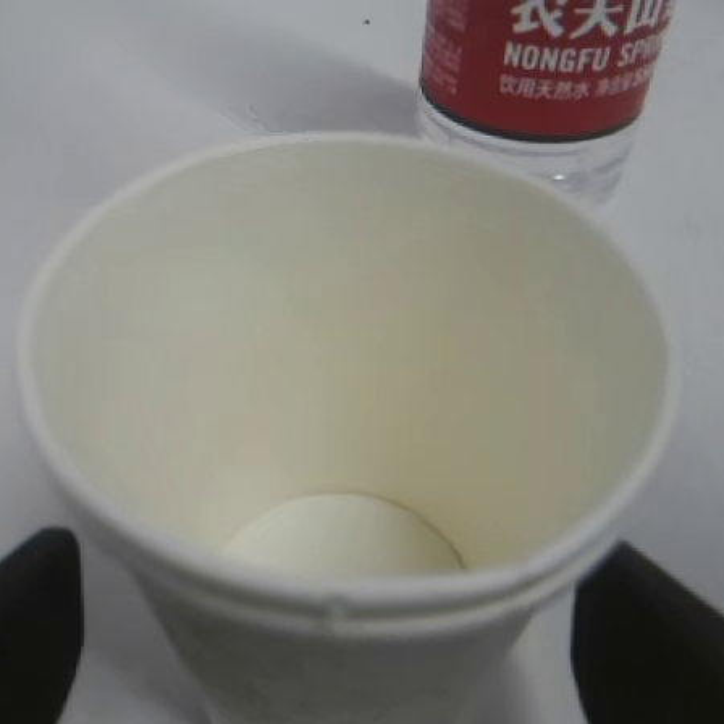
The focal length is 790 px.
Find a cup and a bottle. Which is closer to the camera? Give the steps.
Cup: pixel (294, 315), depth ≈ 13.0 cm
Bottle: pixel (535, 84), depth ≈ 19.7 cm
Compare the depths: 13.0 < 19.7
Closer to the camera: cup
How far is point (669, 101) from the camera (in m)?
0.289
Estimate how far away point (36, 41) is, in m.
0.322
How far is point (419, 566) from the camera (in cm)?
15.4
